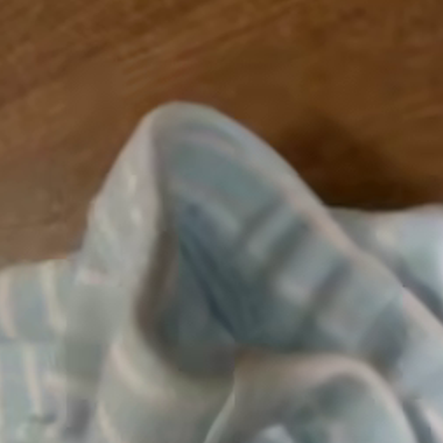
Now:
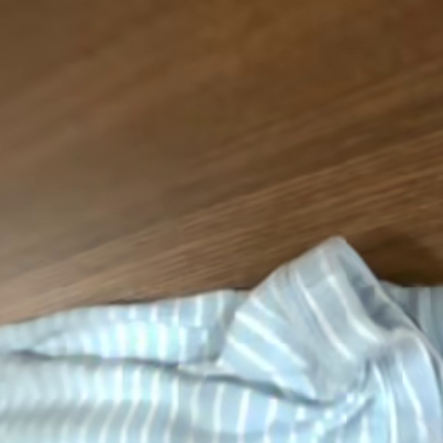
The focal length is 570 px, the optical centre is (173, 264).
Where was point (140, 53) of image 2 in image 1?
out of view
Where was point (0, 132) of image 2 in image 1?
out of view
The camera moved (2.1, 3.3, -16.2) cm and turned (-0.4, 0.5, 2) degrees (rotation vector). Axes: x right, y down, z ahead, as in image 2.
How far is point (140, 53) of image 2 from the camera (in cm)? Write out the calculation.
Match in image 1: out of view, so can't triangulate
Estimated depth ≈ 26.7 cm
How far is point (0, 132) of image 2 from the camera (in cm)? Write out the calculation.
Match in image 1: out of view, so can't triangulate
Estimated depth ≈ 30.0 cm
